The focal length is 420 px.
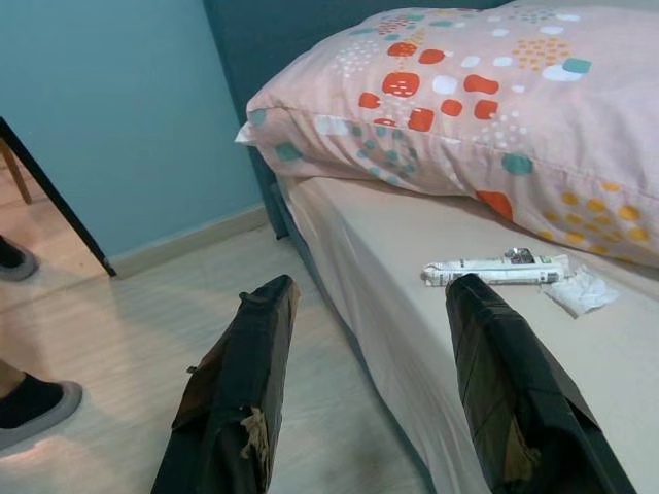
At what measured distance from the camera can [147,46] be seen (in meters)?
0.80

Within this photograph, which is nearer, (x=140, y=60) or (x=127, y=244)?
(x=140, y=60)

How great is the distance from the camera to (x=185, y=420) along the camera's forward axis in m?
0.06

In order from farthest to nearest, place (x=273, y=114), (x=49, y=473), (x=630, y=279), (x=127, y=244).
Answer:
(x=127, y=244), (x=49, y=473), (x=273, y=114), (x=630, y=279)

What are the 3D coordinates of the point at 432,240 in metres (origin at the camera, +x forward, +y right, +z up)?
(0.471, 0.117, 0.001)

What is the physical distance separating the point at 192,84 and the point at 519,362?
92.4 cm

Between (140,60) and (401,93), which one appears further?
(140,60)

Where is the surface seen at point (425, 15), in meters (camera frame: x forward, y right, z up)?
(0.556, 0.129, 0.303)

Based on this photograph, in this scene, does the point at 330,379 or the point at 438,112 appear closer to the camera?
the point at 438,112

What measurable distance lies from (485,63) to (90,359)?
0.96 metres

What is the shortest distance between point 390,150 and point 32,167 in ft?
2.54

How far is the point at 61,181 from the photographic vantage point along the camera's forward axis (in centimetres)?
88.2

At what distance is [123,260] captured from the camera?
3.398 ft

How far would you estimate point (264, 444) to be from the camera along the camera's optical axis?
70 mm

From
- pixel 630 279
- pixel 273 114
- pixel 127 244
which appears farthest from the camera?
pixel 127 244

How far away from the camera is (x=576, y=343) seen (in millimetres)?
360

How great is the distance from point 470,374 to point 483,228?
409mm

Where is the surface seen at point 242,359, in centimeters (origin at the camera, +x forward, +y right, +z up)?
(7.0, -1.5, -2.0)

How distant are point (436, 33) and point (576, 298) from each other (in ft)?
1.14

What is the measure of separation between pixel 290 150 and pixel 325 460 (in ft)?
1.75

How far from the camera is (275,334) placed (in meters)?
0.08

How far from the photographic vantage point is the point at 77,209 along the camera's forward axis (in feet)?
3.03

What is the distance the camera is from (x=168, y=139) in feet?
2.98
